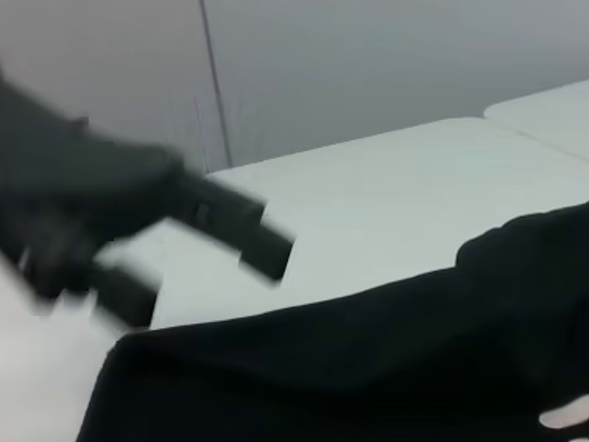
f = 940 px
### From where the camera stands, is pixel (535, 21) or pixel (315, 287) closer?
pixel (315, 287)

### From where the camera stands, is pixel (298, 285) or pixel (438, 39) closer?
pixel (298, 285)

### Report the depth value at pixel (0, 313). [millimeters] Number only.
576

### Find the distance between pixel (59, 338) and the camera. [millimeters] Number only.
534

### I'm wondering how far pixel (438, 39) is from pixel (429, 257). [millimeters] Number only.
365

